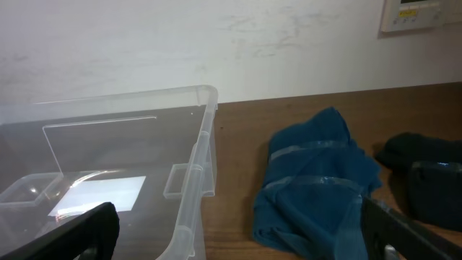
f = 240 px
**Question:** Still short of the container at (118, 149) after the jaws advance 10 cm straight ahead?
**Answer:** yes

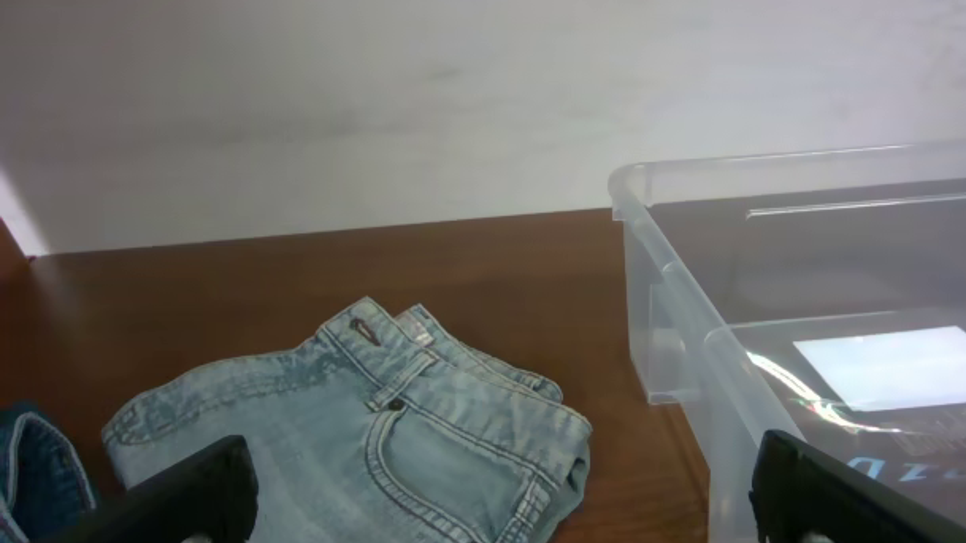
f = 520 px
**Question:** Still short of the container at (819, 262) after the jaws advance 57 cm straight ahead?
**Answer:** no

